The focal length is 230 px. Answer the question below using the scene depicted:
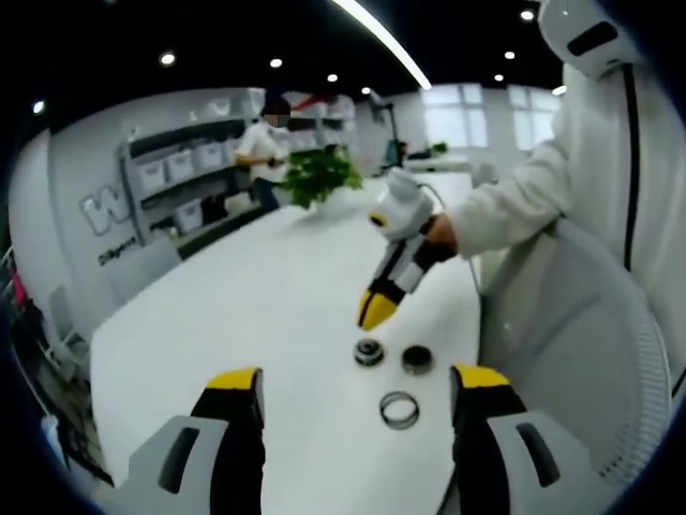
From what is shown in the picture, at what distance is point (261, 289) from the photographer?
54.1cm

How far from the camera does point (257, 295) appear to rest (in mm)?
513

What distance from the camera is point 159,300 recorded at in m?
0.587

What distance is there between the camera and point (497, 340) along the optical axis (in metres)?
0.278

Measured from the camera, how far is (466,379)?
0.086 m

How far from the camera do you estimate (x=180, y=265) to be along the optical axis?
0.871 m

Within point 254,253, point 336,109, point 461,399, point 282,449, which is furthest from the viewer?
point 336,109

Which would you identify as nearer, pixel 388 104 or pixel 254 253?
pixel 254 253

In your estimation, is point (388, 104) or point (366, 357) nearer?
point (366, 357)

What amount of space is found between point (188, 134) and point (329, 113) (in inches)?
105.89

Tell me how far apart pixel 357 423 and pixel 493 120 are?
5.567 m

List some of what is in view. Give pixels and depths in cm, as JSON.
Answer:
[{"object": "person", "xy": [263, 149], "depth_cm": 167.0}]

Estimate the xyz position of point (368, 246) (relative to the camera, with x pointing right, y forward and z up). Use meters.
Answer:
(0.049, 0.645, 0.049)

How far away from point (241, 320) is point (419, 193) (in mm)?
416

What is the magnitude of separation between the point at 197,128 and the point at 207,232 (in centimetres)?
122.0

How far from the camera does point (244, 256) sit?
76.9 centimetres

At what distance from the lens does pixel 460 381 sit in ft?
0.283

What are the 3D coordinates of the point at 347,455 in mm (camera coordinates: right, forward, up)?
(-3, 182, -207)
